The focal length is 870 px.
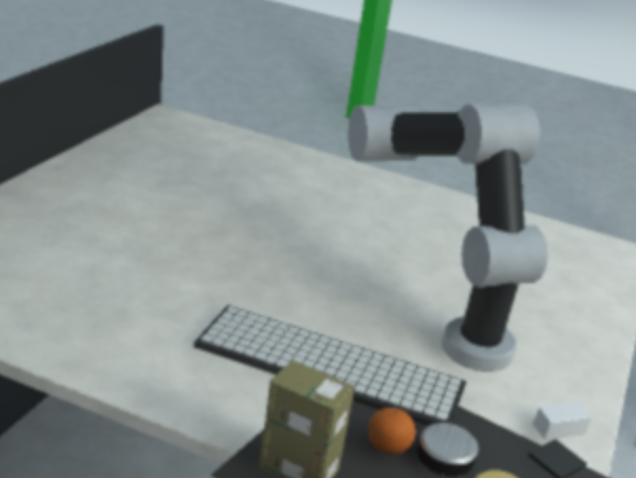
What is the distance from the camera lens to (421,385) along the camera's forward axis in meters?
1.388

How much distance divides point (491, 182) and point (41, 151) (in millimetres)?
1028

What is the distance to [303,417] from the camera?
3.681ft

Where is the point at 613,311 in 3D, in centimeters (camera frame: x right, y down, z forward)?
(58.0, 14.3, 170.0)

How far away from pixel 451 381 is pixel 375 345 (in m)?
0.157

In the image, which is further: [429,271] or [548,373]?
[429,271]

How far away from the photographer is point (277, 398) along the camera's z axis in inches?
44.50

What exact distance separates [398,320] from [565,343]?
30.8 cm

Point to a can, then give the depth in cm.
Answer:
(446,449), 122.9 cm

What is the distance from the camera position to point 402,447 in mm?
1230

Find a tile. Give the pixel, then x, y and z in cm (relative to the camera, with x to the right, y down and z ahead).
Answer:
[556, 460], at (35.7, 33.0, 128.0)

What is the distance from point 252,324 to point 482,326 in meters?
0.388

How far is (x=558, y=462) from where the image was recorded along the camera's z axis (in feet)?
4.188

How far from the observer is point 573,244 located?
1.936 meters

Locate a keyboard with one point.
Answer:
[337, 358]

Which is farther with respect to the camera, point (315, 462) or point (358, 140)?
point (358, 140)

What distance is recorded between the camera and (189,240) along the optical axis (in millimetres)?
1732

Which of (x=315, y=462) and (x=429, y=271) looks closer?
(x=315, y=462)

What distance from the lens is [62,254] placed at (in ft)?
5.325

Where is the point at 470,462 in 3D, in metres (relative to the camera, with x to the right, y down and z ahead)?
(0.218, 0.318, 1.223)
